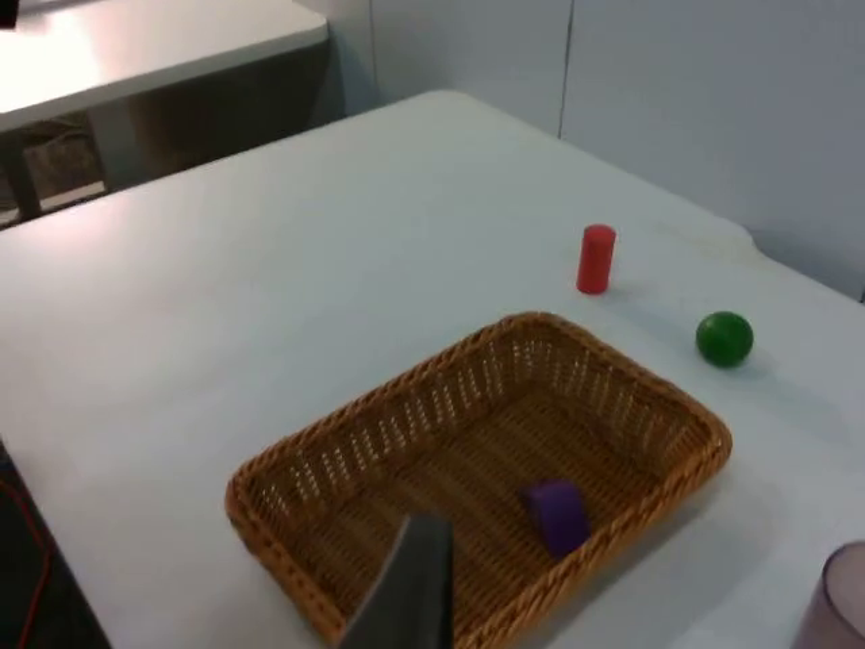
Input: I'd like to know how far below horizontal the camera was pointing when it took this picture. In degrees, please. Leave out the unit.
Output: 38
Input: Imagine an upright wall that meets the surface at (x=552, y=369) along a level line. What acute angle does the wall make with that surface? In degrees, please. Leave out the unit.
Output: 16
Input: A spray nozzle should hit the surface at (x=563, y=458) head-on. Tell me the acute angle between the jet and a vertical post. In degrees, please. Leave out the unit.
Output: 1
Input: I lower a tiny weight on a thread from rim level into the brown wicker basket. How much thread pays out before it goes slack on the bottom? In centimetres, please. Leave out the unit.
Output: 5.7
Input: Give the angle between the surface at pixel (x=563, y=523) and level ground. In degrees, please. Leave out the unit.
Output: 47
